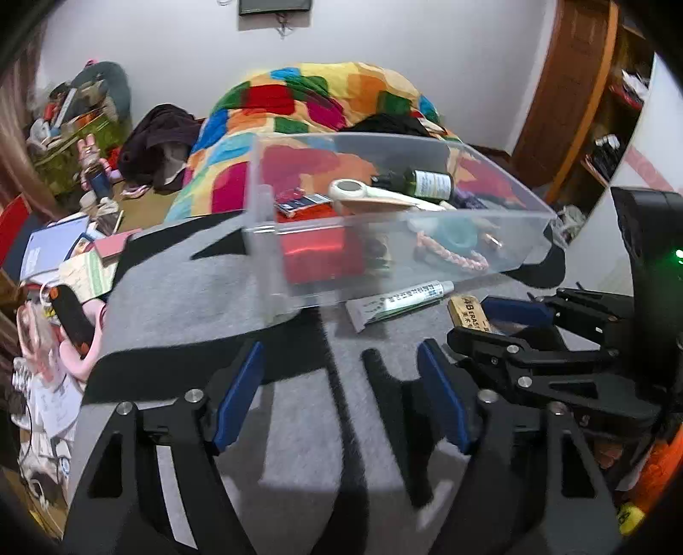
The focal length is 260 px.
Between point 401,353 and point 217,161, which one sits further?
point 217,161

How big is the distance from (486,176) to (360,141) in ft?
0.497

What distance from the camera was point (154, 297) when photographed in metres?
0.169

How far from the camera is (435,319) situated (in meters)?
0.181

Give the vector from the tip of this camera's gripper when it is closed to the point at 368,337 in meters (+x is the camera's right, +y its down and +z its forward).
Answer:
(0.017, 0.006, 0.038)

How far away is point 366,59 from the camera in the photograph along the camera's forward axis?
4.076ft

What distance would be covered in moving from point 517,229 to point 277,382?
0.208 m

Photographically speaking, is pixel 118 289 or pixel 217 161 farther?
pixel 217 161

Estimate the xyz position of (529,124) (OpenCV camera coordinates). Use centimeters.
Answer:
(164.3, -132.3, 156.7)

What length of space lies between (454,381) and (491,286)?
162 mm

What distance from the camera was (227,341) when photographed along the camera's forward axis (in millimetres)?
154

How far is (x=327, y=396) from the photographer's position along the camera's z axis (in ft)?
0.453

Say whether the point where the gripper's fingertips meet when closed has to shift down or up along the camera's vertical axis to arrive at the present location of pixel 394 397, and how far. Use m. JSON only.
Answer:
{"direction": "down", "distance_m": 0.036}

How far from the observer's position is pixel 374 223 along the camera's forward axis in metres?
0.134

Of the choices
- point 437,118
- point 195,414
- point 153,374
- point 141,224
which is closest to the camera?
point 195,414

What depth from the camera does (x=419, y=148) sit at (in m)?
0.270

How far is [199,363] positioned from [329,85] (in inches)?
33.75

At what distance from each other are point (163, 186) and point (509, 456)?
96.2 centimetres

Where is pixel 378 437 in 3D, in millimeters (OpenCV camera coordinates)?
(20, 88, 122)

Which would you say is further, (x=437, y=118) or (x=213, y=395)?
(x=437, y=118)

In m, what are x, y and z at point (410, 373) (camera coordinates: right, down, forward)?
(0.042, 0.060, 0.151)

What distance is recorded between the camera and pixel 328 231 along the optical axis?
0.130 metres

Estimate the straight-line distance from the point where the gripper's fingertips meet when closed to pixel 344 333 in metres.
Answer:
0.039

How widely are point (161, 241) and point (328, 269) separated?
0.187m

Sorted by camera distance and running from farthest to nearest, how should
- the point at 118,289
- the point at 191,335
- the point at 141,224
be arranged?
the point at 141,224
the point at 118,289
the point at 191,335

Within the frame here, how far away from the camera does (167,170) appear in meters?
0.679

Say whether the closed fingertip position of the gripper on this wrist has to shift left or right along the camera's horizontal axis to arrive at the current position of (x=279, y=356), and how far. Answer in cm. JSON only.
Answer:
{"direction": "left", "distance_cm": 3.8}
